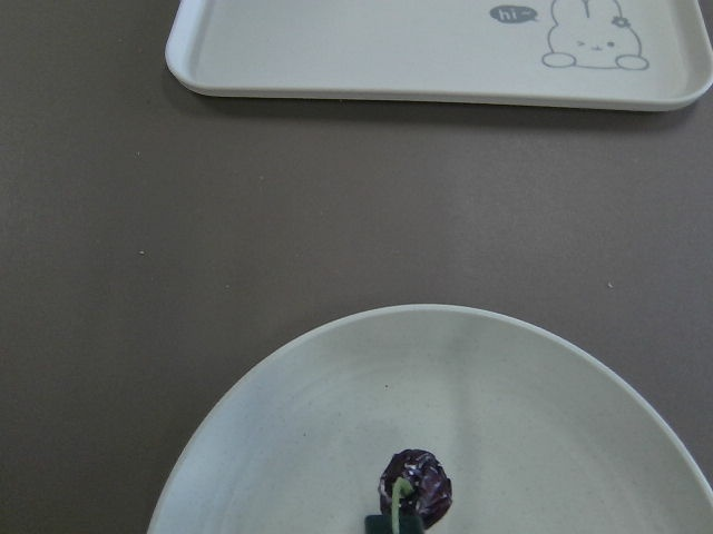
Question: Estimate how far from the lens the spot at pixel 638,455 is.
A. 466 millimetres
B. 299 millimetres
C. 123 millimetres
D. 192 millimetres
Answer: D. 192 millimetres

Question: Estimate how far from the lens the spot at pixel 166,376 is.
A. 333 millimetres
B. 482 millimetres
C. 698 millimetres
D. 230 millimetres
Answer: D. 230 millimetres

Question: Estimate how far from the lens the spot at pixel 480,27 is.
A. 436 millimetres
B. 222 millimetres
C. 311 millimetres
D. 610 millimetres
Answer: C. 311 millimetres

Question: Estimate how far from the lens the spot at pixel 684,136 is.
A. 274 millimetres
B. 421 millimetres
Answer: A. 274 millimetres

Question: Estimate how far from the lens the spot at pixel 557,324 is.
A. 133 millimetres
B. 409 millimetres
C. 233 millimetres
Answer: C. 233 millimetres

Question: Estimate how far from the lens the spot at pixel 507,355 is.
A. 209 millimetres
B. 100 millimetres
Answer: A. 209 millimetres

